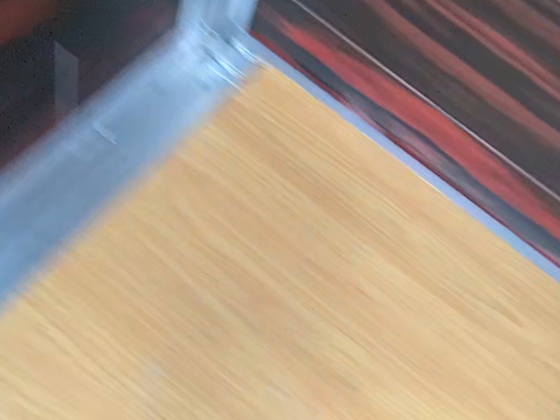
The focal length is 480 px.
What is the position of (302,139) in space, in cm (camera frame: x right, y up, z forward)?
(1.7, 5.6, 45.2)

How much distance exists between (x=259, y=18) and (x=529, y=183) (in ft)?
0.866

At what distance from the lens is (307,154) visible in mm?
445

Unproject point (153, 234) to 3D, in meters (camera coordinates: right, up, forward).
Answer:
(-0.094, -0.018, 0.343)

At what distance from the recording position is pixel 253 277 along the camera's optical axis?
35.7 cm

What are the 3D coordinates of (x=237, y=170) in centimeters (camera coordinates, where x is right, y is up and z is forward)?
(-3.8, 2.9, 40.7)

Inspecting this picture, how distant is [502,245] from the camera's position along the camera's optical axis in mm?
475

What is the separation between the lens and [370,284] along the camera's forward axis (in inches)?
15.55

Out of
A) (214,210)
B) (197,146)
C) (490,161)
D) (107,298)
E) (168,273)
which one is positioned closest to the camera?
(107,298)

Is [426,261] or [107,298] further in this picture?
[426,261]

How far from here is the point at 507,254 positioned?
47.1cm

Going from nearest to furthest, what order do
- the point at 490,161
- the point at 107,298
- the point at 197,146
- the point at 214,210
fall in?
1. the point at 107,298
2. the point at 214,210
3. the point at 197,146
4. the point at 490,161

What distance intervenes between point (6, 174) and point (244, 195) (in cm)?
18.5

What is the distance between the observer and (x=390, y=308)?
0.390m

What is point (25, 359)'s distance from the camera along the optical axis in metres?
0.263

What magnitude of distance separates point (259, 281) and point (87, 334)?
13.1cm

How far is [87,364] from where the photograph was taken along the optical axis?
0.904ft

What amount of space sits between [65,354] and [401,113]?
13.18 inches

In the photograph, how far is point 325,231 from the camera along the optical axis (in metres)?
0.407

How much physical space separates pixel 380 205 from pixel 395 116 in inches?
2.92

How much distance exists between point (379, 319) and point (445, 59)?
193 millimetres

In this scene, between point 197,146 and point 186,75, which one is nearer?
point 197,146

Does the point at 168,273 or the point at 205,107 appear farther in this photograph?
the point at 205,107
